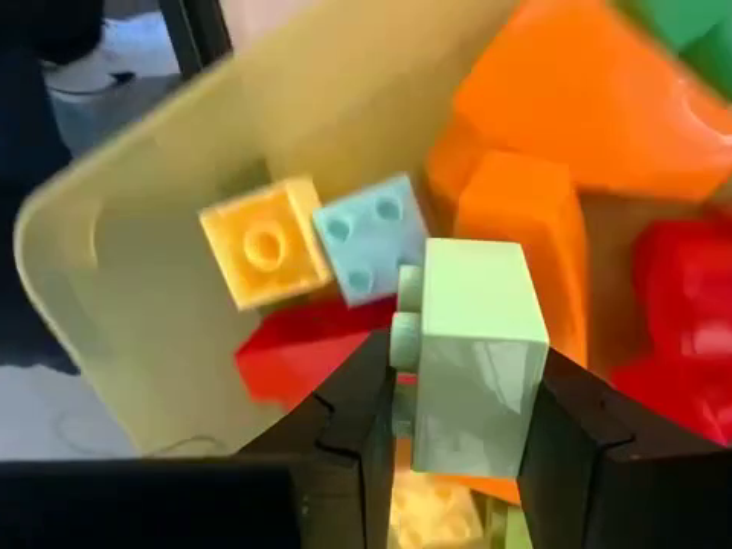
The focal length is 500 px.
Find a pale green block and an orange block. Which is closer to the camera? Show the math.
Pale green block: at (482, 325), depth: about 7.6 cm
Orange block: at (260, 229), depth: about 15.0 cm
Compare the depths: 7.6 < 15.0
Answer: pale green block
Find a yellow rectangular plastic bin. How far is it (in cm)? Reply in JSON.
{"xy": [324, 105], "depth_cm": 16.0}
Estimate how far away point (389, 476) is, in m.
0.089
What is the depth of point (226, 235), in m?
0.152
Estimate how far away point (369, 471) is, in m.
0.067
